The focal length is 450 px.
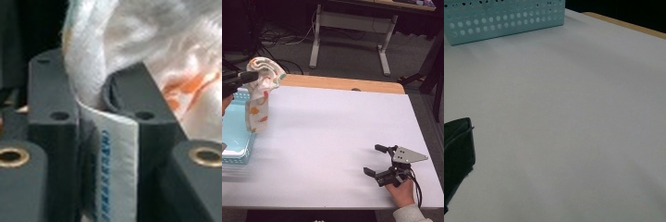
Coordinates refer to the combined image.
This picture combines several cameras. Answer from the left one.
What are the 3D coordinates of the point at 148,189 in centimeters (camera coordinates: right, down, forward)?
(0.7, 1.5, 8.7)

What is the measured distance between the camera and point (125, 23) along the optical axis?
10.4 cm

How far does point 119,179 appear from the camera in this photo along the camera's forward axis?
87 mm

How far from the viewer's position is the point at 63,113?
0.088 m

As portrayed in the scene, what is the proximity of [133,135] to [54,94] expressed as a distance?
21 millimetres

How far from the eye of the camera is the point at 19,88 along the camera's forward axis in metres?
1.702

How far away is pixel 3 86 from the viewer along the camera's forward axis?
1.724 metres

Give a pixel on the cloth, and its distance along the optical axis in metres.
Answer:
[220, 50], 0.120 metres

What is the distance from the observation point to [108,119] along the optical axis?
8.8 cm

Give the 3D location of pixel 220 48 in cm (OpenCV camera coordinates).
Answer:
(2.8, -1.6, 12.0)

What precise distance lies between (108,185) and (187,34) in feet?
0.151

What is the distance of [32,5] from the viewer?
1.560 m

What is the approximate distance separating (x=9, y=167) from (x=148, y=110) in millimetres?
30

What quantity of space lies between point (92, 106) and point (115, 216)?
0.026 metres

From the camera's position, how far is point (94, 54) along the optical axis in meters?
0.102
